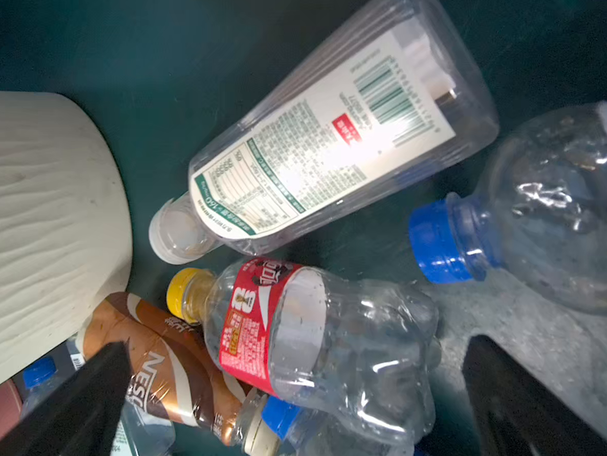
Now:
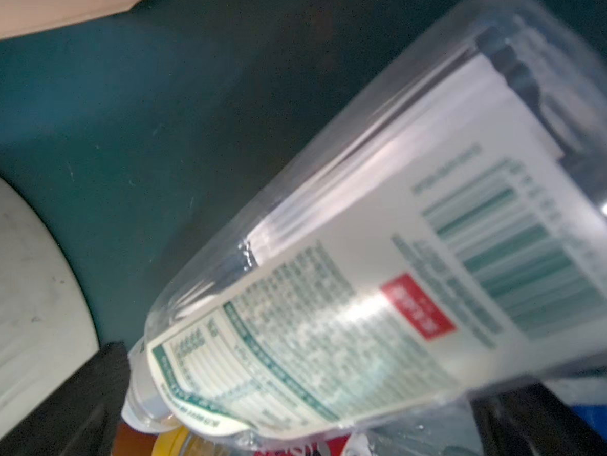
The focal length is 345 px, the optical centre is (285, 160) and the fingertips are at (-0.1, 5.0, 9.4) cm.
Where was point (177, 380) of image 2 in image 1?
[211, 194]
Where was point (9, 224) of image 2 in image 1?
[83, 134]
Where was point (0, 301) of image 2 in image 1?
[72, 180]
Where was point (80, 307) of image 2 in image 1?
[124, 211]
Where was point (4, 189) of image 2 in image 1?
[81, 113]
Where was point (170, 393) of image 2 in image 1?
[204, 204]
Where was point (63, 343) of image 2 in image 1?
[109, 227]
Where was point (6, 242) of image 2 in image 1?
[80, 145]
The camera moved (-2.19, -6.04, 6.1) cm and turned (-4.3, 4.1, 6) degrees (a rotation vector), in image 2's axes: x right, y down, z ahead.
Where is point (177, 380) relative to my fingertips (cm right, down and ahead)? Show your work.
Same point in image 1: (211, 194)
Lens distortion: small
With the camera's turn undone = (211, 194) rotated by (4.3, -4.1, -6) degrees = (188, 177)
Disparity in y = 177 - 380 = -203 px
Pixels from centre = 177 - 160 = 17 px
Depth = (focal length * move down - pixels from centre * move ahead) / disparity = (345 * (-6.04) - 17 * 6.1) / (-203) = (-2083.8 - 103.7) / (-203) = -2187.5 / (-203) = 10.8 cm
Right of the camera ≈ -3.4 cm
Down from the camera ≈ 6.5 cm
From the fingertips = (right, down, depth) - fingertips = (-3.4, 6.5, 10.8) - (-0.1, 5.0, 9.4) = (-3.3, 1.5, 1.4) cm
Between the fingers? maybe
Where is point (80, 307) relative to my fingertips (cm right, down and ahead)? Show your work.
Same point in image 1: (124, 211)
Lens distortion: small
With the camera's turn undone = (124, 211) rotated by (4.3, -4.1, -6) degrees = (100, 204)
Disparity in y = 204 - 307 = -103 px
Pixels from centre = 204 - 160 = 44 px
Depth = (focal length * move down - pixels from centre * move ahead) / disparity = (345 * (-6.04) - 44 * 6.1) / (-103) = (-2083.8 - 268.4) / (-103) = -2352.2 / (-103) = 22.8 cm
Right of the camera ≈ -13.6 cm
Down from the camera ≈ 9.1 cm
From the fingertips = (right, down, depth) - fingertips = (-13.6, 9.1, 22.8) - (-0.1, 5.0, 9.4) = (-13.5, 4.1, 13.4) cm
Between the fingers? no
